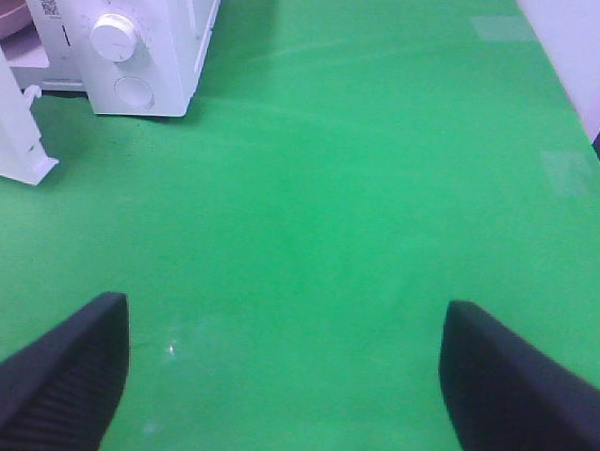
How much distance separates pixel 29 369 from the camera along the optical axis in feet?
0.27

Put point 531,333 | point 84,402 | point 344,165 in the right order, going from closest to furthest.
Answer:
point 84,402 < point 531,333 < point 344,165

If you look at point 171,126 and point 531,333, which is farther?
point 171,126

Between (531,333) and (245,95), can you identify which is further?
(245,95)

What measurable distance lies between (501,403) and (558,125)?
52.1 cm

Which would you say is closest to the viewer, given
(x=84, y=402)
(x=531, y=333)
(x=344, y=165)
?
(x=84, y=402)

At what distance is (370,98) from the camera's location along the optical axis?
0.57 meters

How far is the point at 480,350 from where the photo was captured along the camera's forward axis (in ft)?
0.34

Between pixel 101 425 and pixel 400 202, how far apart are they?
400 millimetres

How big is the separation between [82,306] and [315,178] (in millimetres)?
225

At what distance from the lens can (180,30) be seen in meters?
0.47

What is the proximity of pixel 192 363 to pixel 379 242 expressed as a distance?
17.9 cm

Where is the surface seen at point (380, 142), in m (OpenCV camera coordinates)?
(0.080, -0.082, 0.526)

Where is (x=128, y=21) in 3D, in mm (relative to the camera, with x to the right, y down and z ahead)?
(-140, -167, 429)

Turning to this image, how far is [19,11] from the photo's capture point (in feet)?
1.73

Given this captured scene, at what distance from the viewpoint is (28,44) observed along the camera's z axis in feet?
1.73

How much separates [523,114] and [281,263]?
1.026 feet

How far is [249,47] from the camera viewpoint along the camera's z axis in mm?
619

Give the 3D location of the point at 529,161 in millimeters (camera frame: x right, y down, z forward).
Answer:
(219, -61, 514)

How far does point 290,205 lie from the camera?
1.551ft

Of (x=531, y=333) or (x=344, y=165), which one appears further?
(x=344, y=165)

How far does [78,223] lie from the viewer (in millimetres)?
454

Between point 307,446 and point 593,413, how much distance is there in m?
0.30
